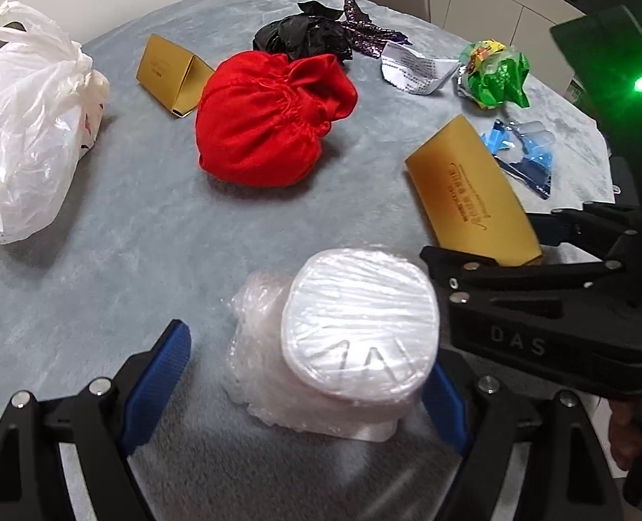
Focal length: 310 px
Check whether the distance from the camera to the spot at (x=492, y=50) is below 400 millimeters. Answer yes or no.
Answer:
Yes
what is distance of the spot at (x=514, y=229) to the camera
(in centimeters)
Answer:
From the lens, the spot at (x=514, y=229) is about 12.9 centimeters away.
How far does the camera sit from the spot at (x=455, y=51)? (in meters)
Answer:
In this image, the depth of the spot at (x=455, y=51) is roughly 0.324 meters.
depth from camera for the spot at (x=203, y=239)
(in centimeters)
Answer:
The distance from the camera to the spot at (x=203, y=239) is 16.1 centimeters.
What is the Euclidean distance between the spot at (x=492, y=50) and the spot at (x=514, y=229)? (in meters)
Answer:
A string stretched from the spot at (x=492, y=50) to the spot at (x=514, y=229) would measure 0.225 meters.
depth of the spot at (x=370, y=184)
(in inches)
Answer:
From the lens, the spot at (x=370, y=184) is about 7.4 inches away.
